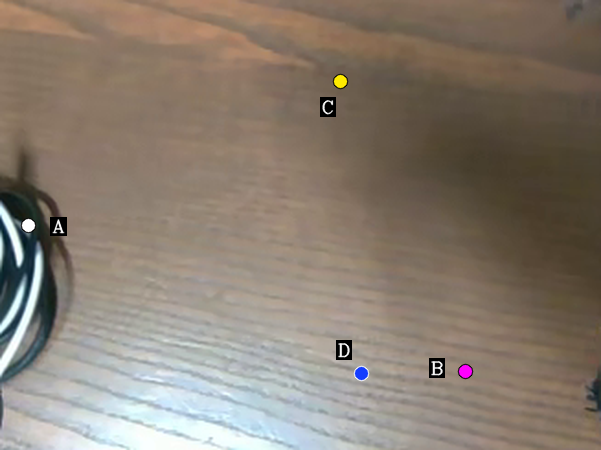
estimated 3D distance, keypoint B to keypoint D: 40 millimeters.
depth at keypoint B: 232 millimeters.
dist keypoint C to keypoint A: 146 millimeters.
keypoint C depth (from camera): 251 millimeters.
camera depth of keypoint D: 235 millimeters.
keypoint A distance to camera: 250 millimeters.
